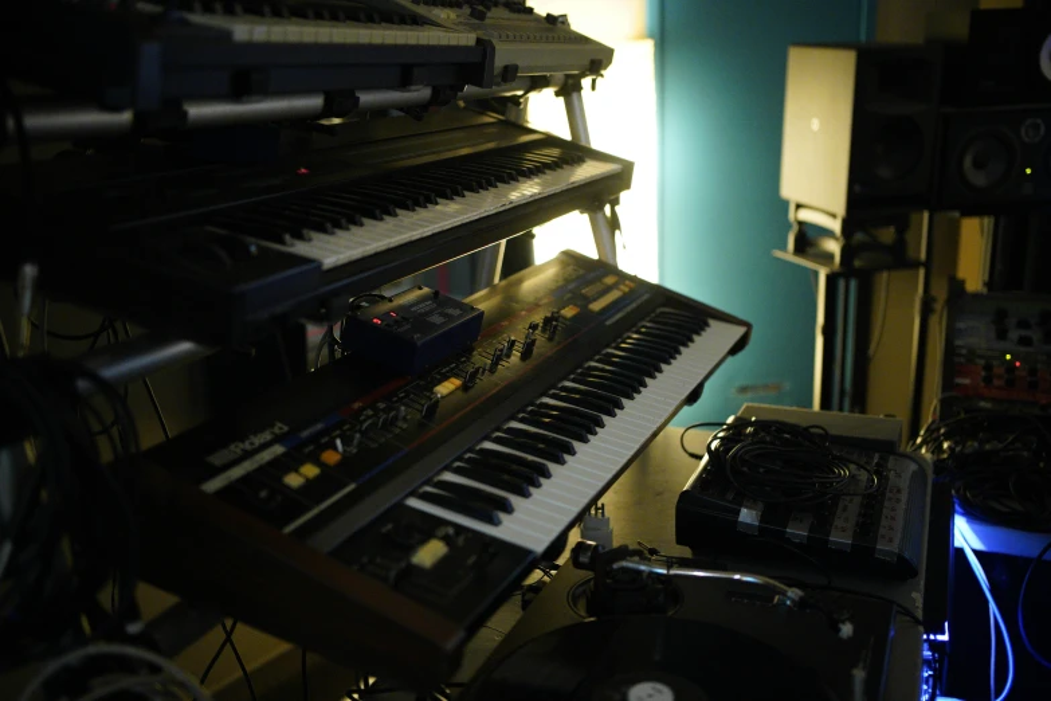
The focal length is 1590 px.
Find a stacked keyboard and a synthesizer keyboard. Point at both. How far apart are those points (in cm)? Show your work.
Stacked keyboard: pixel (427, 468), depth ≈ 204.8 cm
Synthesizer keyboard: pixel (305, 223), depth ≈ 200.0 cm
Offset across the image ≈ 34.5 cm
Depth offset = 204.8 - 200.0 = 4.8 cm
Straight-line distance = √(offset across the image² + depth offset²) = √(34.5² + 4.8²) = 34.8 cm
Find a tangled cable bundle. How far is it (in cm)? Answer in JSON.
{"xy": [784, 462], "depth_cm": 241.3}
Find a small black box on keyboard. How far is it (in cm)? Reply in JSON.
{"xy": [412, 329], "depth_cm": 227.1}
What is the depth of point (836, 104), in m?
3.26
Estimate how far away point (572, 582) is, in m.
2.19
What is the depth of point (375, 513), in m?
1.94
